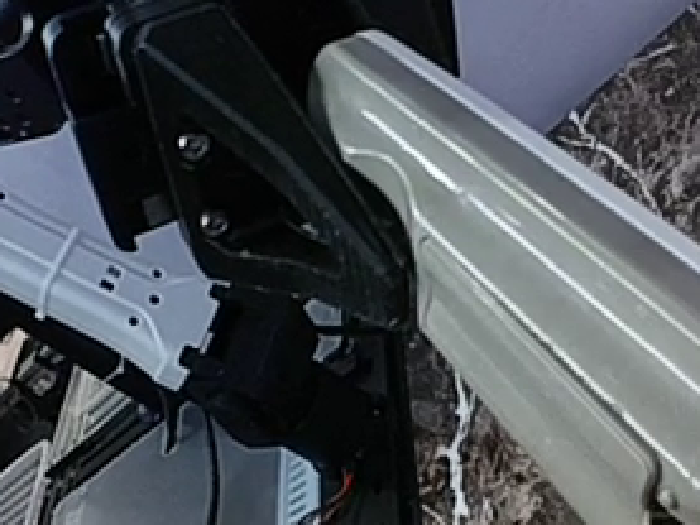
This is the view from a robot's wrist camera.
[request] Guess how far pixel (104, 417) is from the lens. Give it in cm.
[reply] About 98 cm from the camera.
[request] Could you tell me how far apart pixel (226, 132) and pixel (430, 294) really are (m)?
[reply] Approximately 0.06 m.
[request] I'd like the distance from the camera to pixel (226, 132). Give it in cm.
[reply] I'd estimate 17 cm.
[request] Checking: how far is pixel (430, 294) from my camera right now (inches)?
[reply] Pixel (430, 294) sits about 6 in away.
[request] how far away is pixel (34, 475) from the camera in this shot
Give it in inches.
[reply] 42 in from the camera.
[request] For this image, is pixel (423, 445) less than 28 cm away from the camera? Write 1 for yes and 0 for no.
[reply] 0
